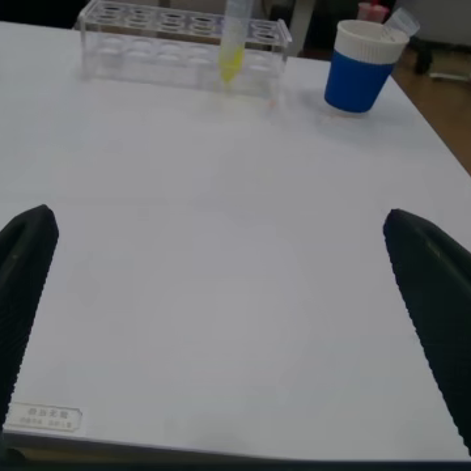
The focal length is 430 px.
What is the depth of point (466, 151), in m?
2.04
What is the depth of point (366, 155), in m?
0.45
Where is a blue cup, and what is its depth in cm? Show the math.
Location: (370, 45)
Edges: (332, 61), (390, 72)
Size in the image = sqrt((390 - 332)**2 + (72 - 61)**2) = 59 px
Physical size ~ 6.3 cm
Depth = focal length * physical size / size in the image = 430 * 6.3 / 59 = 45.9 cm
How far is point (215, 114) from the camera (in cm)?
47.8
